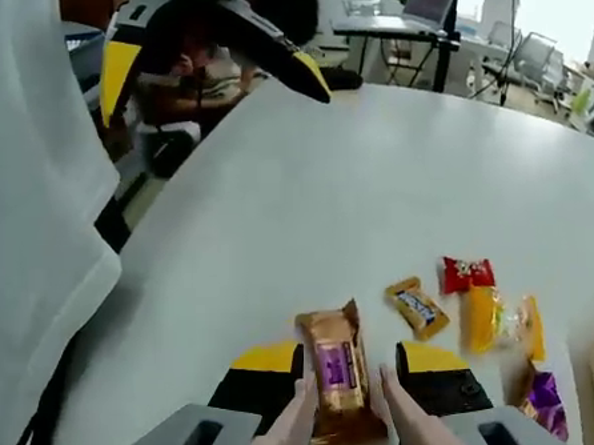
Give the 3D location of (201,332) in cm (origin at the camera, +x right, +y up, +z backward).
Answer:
(-6.6, -7.2, -17.1)

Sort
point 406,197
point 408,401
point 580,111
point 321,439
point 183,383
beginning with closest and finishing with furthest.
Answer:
point 408,401 < point 321,439 < point 183,383 < point 406,197 < point 580,111

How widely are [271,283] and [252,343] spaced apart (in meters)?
0.046

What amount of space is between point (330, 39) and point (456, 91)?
7.821 ft

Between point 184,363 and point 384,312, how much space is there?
13.6cm

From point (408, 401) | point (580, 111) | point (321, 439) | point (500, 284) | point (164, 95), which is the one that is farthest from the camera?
point (580, 111)

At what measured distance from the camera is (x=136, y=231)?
0.242 metres

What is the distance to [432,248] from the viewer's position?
20.3cm

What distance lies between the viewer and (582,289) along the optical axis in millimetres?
147

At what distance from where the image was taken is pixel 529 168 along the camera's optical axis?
0.895ft

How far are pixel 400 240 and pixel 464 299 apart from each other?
6.9cm

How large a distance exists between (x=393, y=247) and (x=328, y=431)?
0.142m

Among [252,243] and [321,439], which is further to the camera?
[252,243]

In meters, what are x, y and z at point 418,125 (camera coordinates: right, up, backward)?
(0.166, 0.135, -0.349)

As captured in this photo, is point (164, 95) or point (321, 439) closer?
point (321, 439)

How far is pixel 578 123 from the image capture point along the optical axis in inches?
73.68

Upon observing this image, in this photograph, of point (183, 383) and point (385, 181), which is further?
point (385, 181)

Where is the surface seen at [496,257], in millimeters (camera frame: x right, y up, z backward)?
(161, -31, -188)

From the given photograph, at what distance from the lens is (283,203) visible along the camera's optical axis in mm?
252

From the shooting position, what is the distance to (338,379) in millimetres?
130

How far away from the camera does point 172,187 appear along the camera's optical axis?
285 mm

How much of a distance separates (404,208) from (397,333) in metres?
0.118

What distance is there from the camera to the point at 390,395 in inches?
2.92
